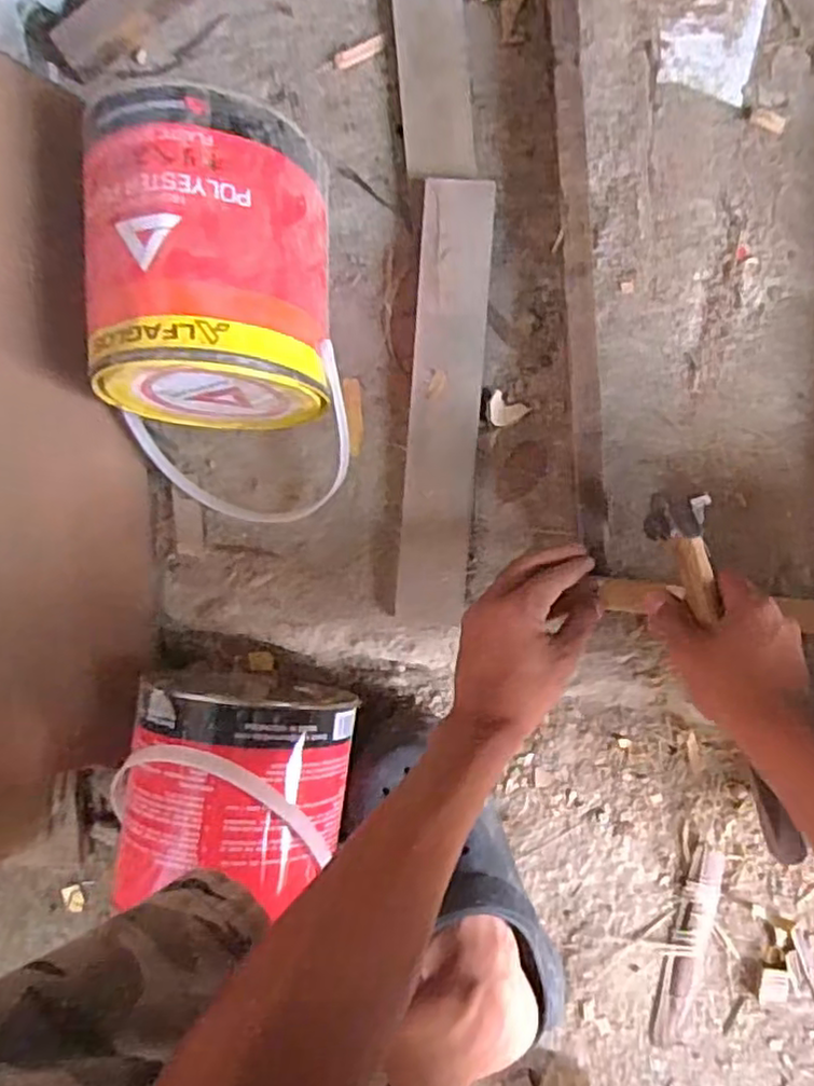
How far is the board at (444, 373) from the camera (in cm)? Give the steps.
Edge pixels: (461, 179), (428, 626)
Real size: about 34.2 cm
Size in the image = sqrt((461 - 428)^2 + (626 - 179)^2) = 448 px
Focal length: about 720 px
Depth = focal length * real size / size in the image = 720 * 34.2 / 448 = 55.0 cm
